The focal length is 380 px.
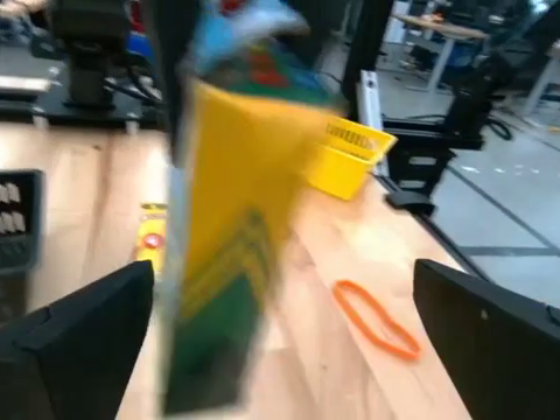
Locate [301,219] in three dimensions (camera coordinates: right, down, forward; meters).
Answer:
(0.021, 0.010, 0.385)

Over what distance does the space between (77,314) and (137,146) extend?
0.416 metres

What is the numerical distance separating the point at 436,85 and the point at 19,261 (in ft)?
15.270

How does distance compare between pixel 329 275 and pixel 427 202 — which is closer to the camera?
pixel 329 275

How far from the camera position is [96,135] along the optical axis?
45.3 centimetres

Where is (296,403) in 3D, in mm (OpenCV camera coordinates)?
(10, 112, 218)

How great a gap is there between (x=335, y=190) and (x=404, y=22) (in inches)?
202.97

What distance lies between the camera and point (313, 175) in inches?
17.13

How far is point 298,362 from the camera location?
0.241 m

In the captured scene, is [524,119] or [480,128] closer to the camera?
[480,128]

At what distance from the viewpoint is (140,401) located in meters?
0.198

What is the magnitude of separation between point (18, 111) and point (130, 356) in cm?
47.6

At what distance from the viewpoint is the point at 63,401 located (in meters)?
0.062

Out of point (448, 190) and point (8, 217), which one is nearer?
point (8, 217)

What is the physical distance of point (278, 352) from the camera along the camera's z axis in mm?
244

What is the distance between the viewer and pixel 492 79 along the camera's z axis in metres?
0.622

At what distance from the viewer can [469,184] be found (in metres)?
2.675

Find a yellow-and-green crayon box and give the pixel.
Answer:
[225, 233]
